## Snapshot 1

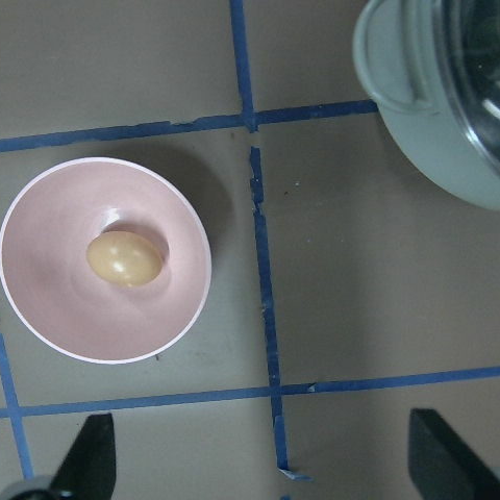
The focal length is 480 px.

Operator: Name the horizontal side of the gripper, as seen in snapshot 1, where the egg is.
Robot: left
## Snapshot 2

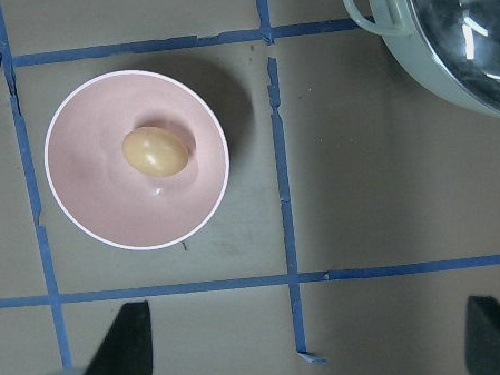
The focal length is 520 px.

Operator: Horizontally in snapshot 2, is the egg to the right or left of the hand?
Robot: left
